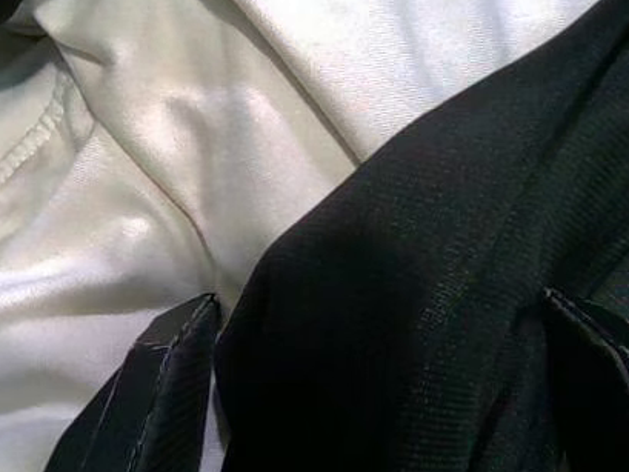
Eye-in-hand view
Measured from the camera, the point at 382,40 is 0.113 metres away.
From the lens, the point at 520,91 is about 0.108 metres away.
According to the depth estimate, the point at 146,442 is 0.073 metres from the camera.
